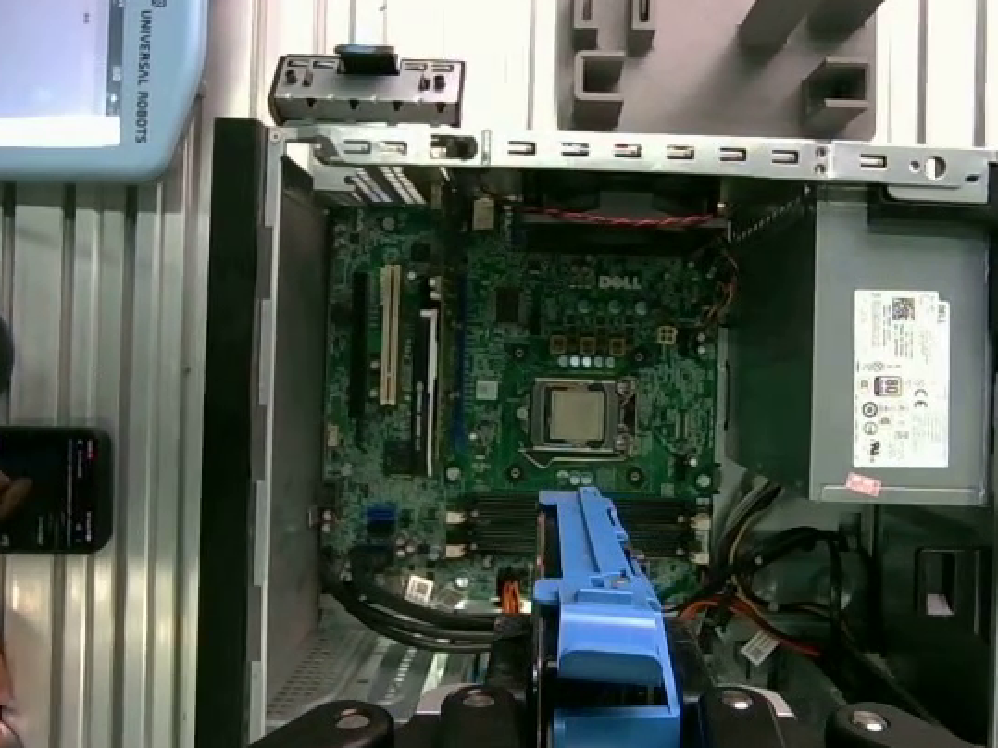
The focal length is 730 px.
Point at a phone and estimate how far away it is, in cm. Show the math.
Pixel: (34, 489)
Endpoints: (36, 426), (36, 552)
Size in pixels = 552 - 426 = 126 px
Real size ≈ 8.0 cm
Distance = focal length * real size / size in pixels = 730 * 8.0 / 126 = 46.3 cm
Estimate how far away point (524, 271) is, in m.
0.460
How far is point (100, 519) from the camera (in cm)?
45.9
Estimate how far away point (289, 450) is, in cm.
39.7
